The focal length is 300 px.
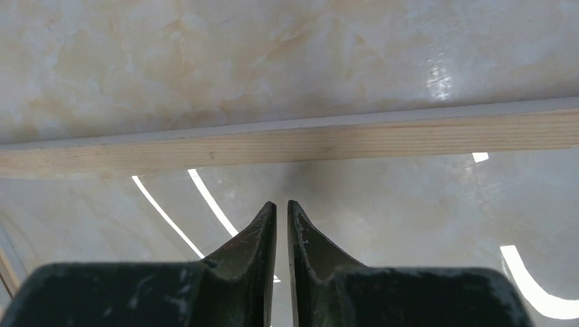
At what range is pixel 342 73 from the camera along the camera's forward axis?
131 mm

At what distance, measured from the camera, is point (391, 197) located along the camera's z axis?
14.6 centimetres

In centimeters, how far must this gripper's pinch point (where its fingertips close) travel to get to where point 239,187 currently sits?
2.8

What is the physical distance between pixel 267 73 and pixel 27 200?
0.197 meters

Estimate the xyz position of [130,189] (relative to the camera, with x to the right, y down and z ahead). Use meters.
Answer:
(-0.098, 0.015, 0.180)

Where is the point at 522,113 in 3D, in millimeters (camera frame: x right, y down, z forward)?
(93, -21, 116)

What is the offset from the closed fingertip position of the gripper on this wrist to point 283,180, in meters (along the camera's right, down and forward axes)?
(0.001, -0.012, 0.006)

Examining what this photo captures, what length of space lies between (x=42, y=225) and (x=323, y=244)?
223mm

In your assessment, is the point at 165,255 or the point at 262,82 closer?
the point at 262,82

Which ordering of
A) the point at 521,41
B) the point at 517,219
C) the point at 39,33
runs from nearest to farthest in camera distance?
1. the point at 521,41
2. the point at 517,219
3. the point at 39,33

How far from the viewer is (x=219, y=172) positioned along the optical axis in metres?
0.162

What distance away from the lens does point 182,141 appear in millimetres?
139

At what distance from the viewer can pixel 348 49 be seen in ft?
0.417

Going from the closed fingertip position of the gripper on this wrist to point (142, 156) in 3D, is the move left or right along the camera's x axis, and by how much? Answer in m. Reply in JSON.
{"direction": "left", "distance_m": 0.071}

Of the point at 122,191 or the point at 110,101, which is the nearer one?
the point at 110,101

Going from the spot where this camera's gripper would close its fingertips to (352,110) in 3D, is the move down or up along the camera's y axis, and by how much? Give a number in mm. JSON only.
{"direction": "up", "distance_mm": 46}

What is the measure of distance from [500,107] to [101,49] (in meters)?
0.191

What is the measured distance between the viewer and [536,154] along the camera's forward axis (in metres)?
0.125

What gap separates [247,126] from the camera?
0.144m

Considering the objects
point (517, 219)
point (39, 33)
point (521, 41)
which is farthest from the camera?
point (39, 33)

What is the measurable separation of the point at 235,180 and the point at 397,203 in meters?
0.085

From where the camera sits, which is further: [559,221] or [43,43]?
[43,43]

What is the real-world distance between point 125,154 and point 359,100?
12.1 centimetres

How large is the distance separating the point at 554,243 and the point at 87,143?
0.241 metres

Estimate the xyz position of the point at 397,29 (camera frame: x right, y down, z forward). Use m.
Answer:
(0.044, -0.056, 0.120)

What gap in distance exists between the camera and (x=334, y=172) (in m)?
0.148

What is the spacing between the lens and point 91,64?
15.7 cm
